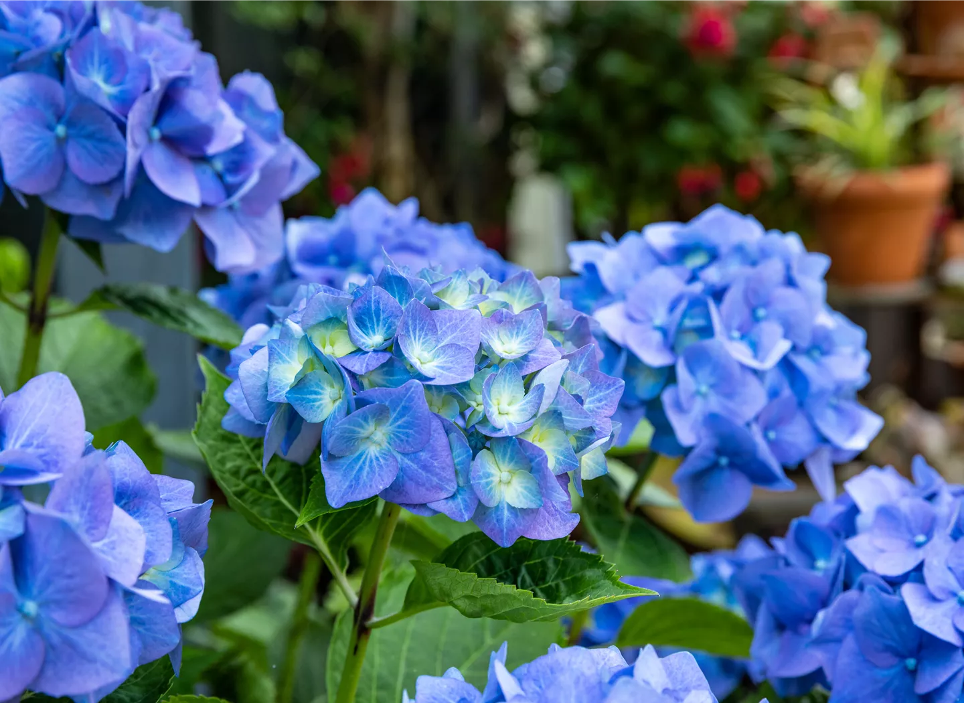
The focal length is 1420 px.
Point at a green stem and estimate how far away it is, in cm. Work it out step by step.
Location: (39, 299)
Edges: (20, 385), (53, 214)
Size in the image = √((53 - 20)² + (385 - 214)²) = 174 px
Real size ≈ 7.3 cm
Distance = focal length × real size / size in the image = 1420 × 7.3 / 174 = 59.6 cm
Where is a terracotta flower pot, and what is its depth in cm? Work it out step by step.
Location: (878, 221)
Edges: (823, 246), (950, 182)
Size in the image = √((950 - 823)² + (246 - 182)²) = 142 px
Real size ≈ 18.7 cm
Distance = focal length × real size / size in the image = 1420 × 18.7 / 142 = 187.0 cm
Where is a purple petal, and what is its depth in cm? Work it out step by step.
Location: (59, 571)
Edges: (27, 514), (88, 621)
Size in the image = √((88 - 27)² + (621 - 514)²) = 123 px
Real size ≈ 3.3 cm
Distance = focal length × real size / size in the image = 1420 × 3.3 / 123 = 38.1 cm
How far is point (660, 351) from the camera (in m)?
0.556
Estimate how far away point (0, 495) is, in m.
0.387
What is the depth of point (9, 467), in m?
0.394
